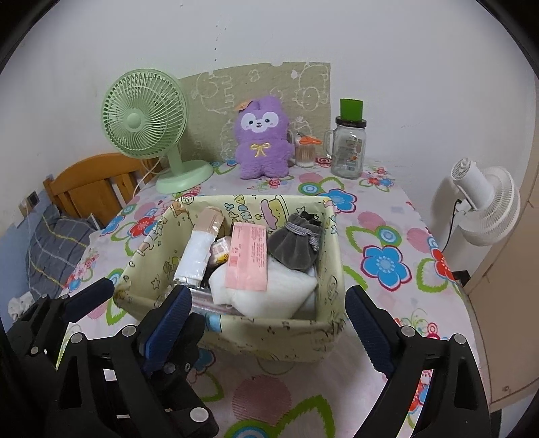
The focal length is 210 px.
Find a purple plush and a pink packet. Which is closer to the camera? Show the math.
Purple plush: pixel (264, 151), depth ≈ 44.6 cm
Pink packet: pixel (248, 256), depth ≈ 20.6 cm
Comparison: 20.6 < 44.6
Closer: pink packet
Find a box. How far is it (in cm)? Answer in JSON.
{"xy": [278, 339], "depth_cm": 12.8}
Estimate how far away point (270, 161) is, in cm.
45.4
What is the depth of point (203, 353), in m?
0.193
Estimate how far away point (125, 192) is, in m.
0.681
